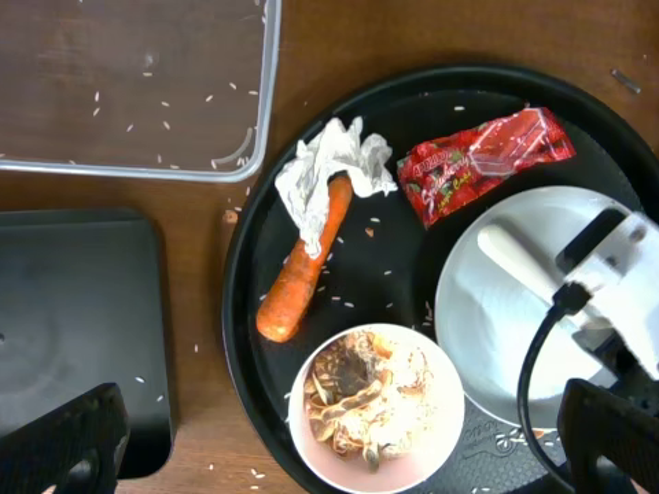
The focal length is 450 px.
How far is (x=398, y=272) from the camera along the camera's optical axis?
1.122 feet

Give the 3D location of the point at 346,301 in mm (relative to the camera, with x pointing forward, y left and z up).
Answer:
(342, -13, -42)

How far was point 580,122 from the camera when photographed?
1.090 ft

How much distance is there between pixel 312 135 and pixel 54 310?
0.760ft

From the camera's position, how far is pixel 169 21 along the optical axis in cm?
32.9

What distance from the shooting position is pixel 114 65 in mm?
330

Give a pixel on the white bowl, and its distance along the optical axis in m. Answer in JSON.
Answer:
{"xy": [374, 400], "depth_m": 0.321}

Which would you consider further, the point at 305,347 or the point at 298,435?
the point at 305,347

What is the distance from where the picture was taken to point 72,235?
33.4 centimetres

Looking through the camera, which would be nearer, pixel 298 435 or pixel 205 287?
pixel 298 435

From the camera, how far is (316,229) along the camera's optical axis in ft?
1.01

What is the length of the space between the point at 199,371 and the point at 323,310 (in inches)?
4.18

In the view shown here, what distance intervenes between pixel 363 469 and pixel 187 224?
0.728 ft

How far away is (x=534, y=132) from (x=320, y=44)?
0.17 m

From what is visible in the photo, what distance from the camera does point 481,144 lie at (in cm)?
32.9

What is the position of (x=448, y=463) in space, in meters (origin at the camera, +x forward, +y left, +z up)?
(0.352, -0.095, -0.174)

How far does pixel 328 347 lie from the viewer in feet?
1.03
